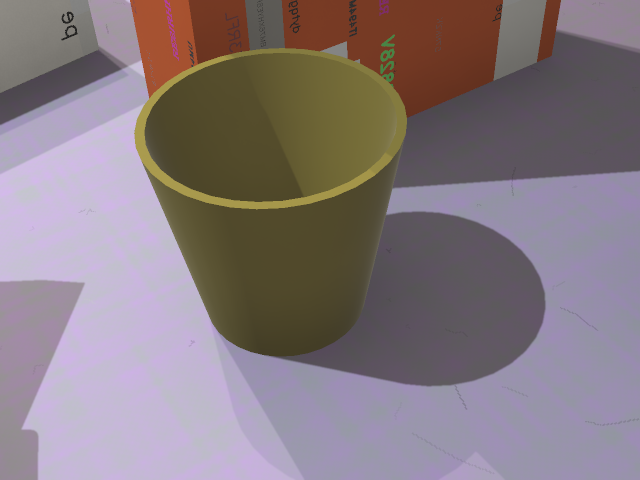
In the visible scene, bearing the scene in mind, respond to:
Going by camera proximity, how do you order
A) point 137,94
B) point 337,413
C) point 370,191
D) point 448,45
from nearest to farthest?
1. point 370,191
2. point 337,413
3. point 448,45
4. point 137,94

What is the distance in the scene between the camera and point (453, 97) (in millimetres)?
404

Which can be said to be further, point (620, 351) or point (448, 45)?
point (448, 45)

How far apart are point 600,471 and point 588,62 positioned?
0.228 meters

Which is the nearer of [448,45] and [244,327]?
[244,327]

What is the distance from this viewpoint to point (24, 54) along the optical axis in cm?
41.8

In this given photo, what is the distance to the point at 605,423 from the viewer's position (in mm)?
274

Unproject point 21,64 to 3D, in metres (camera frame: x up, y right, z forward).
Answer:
(0.084, -0.142, 0.420)

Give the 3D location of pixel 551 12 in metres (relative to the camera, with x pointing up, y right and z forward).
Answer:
(0.105, 0.107, 0.408)

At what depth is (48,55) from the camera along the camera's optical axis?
16.82 inches

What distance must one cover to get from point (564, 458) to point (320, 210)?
0.107 meters

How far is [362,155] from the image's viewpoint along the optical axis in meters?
0.297

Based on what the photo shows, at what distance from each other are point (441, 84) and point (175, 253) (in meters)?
0.145

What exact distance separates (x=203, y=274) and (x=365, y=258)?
51mm

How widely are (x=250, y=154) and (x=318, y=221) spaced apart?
0.076 metres

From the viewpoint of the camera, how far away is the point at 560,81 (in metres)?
0.413

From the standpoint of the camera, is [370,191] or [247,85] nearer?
[370,191]

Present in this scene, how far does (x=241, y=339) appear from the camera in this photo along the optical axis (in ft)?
0.969

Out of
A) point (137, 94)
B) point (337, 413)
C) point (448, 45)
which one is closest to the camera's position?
point (337, 413)

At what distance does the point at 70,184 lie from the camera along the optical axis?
36.9cm

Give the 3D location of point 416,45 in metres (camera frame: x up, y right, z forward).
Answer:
(0.082, 0.041, 0.371)

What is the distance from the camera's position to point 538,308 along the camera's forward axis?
31.0 centimetres

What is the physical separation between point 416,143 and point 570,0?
0.499 ft
